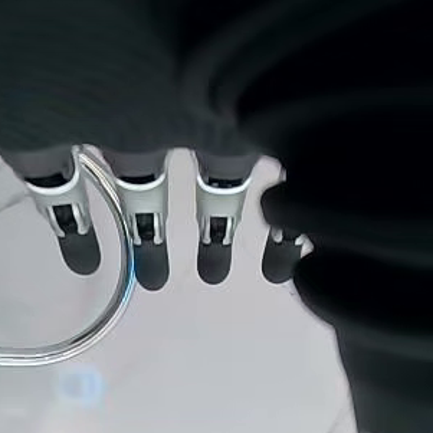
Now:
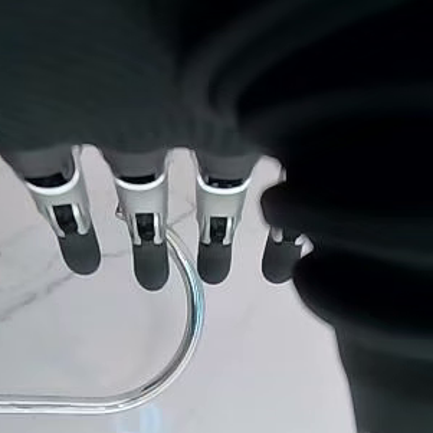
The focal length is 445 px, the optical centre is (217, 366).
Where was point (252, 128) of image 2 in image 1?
on the gripper
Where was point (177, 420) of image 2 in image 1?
[113, 376]
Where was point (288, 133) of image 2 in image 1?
on the gripper
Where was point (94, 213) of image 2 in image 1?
hidden
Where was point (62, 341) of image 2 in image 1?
out of view
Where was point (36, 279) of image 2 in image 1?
out of view
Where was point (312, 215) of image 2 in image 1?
on the gripper
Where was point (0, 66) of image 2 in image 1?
on the gripper
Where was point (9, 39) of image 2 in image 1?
on the gripper
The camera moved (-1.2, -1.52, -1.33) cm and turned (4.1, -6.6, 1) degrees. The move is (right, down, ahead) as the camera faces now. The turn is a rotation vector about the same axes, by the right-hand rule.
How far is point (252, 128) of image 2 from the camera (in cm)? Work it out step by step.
Same point in image 1: it moves with the camera, so can't triangulate
Depth ≈ 6.3 cm
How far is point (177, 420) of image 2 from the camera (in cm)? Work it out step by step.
Same point in image 1: (113, 376)
Lens distortion: small
Corrected for the turn = (113, 376) rotated by (-4.1, 6.6, -1) degrees = (166, 409)
Disparity in x = 166 - 177 = -11 px
Pixels from centre = 166 - 217 = -51 px
Depth = (focal length * move right - pixels from centre * move ahead) / disparity = (445 * (-1.2) - (-51) * (-1.33)) / (-11) = (-534 - 67.83) / (-11) = -601.83 / (-11) = 54.7 cm
